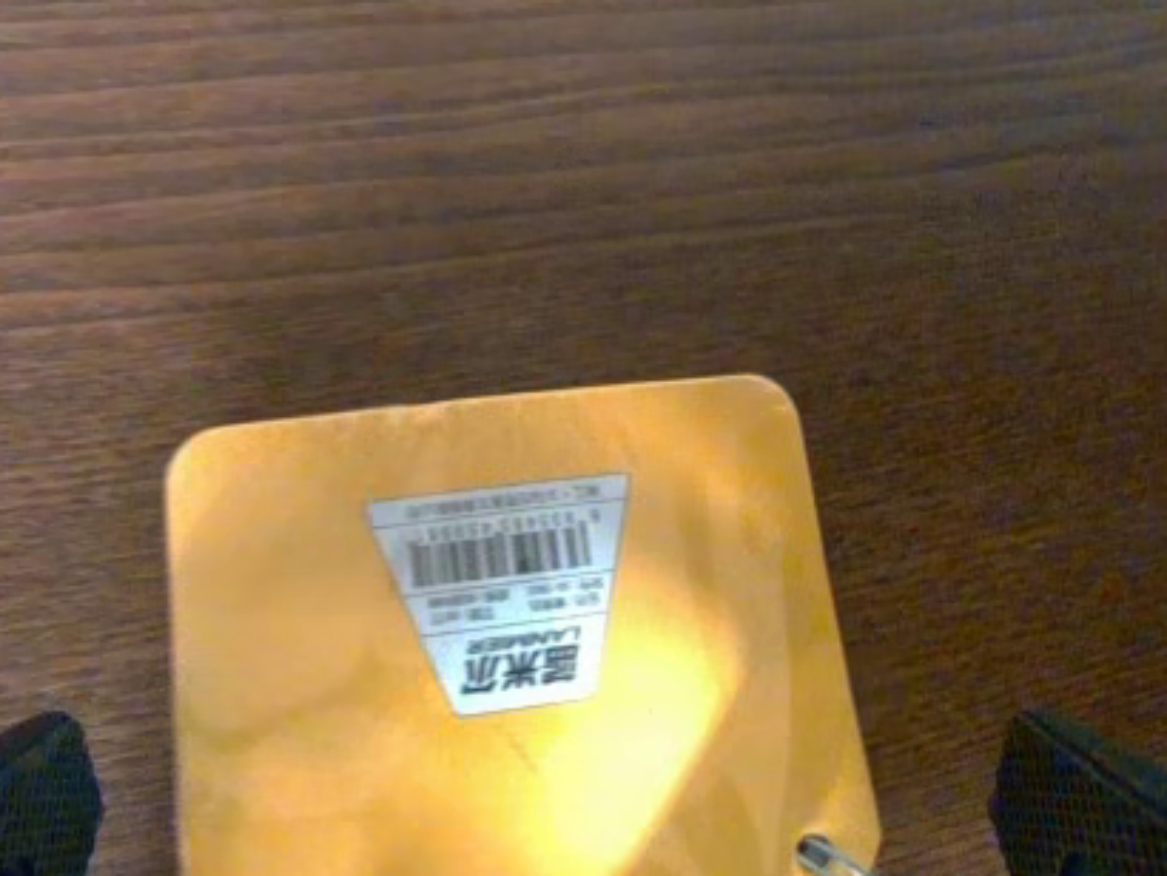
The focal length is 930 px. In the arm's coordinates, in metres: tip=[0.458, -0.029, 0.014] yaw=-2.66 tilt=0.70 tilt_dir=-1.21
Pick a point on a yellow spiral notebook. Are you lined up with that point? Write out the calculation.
Yellow spiral notebook: at (519, 746)
Going straight down, the gripper lands at: (538, 747)
Gap right in the image: about -0.002 m
Gap up in the image: about 0.000 m
Image right, in the arm's axes = (cos(yaw), sin(yaw)) = (cos(-2.66), sin(-2.66)) = (-0.886, -0.463)
Image up, in the arm's axes = (-sin(yaw), cos(yaw)) = (0.463, -0.886)
Move = gap right * image right + gap up * image up = -0.002 * (-0.886, -0.463) + 0.000 * (0.463, -0.886) = (0.002, 0.001) m
New position = tip + move = (0.458, -0.029) + (0.002, 0.001) = (0.460, -0.028) m
Distance to move = sqrt(0.002^2 + 0.001^2) = 0.002 m
Lined up (within 0.02 m)? 0.002 < 0.02, so yes
